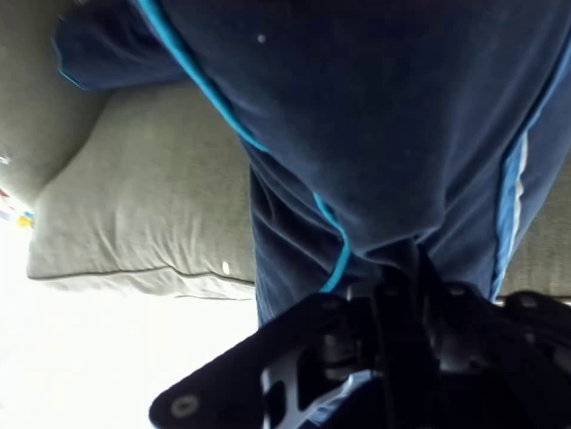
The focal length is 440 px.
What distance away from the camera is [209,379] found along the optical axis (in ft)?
0.303

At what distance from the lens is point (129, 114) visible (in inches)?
34.92

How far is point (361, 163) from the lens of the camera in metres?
0.127

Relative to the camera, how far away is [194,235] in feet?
2.489

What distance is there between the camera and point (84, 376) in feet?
4.239

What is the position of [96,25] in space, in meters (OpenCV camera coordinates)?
(-0.333, -0.335, 0.811)

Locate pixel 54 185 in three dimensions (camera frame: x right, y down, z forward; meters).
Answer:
(-0.479, -0.061, 0.957)

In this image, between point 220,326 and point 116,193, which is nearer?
point 116,193

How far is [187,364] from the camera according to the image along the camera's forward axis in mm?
1113

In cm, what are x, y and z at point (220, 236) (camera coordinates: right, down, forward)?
(-10.5, 3.7, 73.0)

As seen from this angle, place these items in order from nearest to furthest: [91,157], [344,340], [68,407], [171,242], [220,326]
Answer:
[344,340], [171,242], [91,157], [220,326], [68,407]

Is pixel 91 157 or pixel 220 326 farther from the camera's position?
pixel 220 326

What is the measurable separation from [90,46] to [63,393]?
3.285 ft

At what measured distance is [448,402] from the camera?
75mm

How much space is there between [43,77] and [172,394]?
980 mm

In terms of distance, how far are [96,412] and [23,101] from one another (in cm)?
83.8

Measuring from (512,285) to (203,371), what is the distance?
53.5cm

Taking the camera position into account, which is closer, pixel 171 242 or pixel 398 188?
pixel 398 188

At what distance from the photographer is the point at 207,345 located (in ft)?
3.583

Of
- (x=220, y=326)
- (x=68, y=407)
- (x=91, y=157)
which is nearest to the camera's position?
(x=91, y=157)

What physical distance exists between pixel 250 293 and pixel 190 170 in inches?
9.30

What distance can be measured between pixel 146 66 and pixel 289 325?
2.648 ft

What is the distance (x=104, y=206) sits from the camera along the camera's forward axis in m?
0.858
